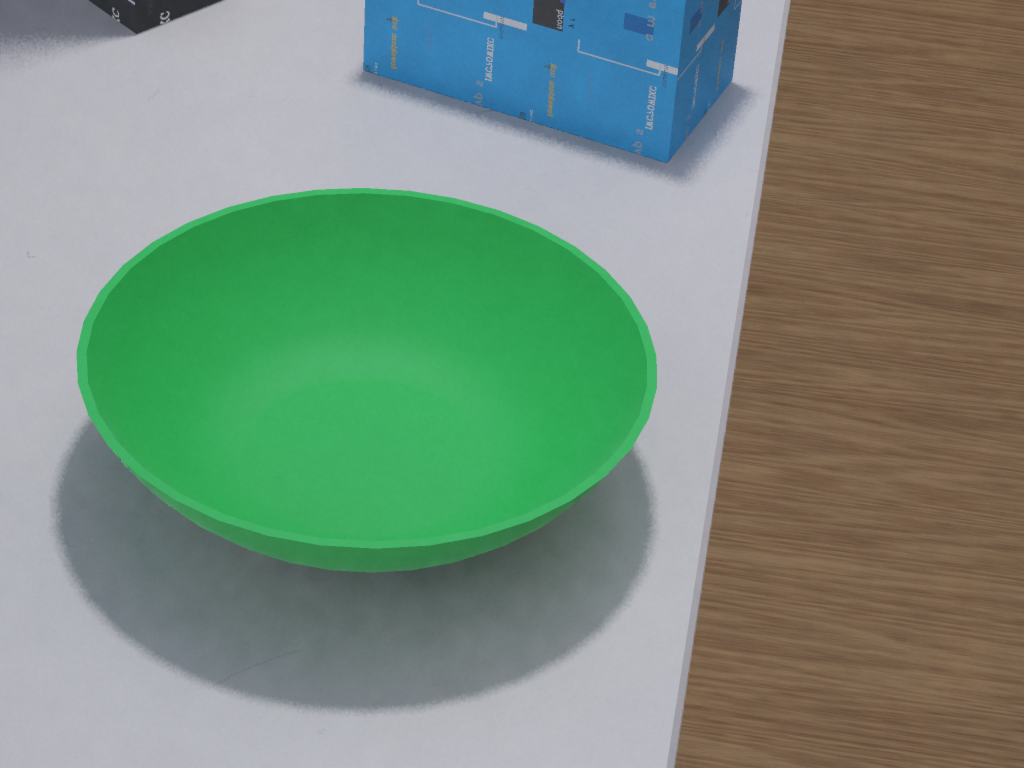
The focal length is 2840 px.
Depth reading at the bowl at (366,376)? Give it in inches. Return JSON. Answer: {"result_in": 35.6}
Is point (427,357) out past 52 inches from the camera? Return JSON. Answer: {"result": false}
Point (25,586) — depth? Give it in inches. Return JSON. Answer: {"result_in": 32.5}
Hey, which is nearer the camera, point (392,137) or point (230,572)? Return JSON. Answer: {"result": "point (230,572)"}
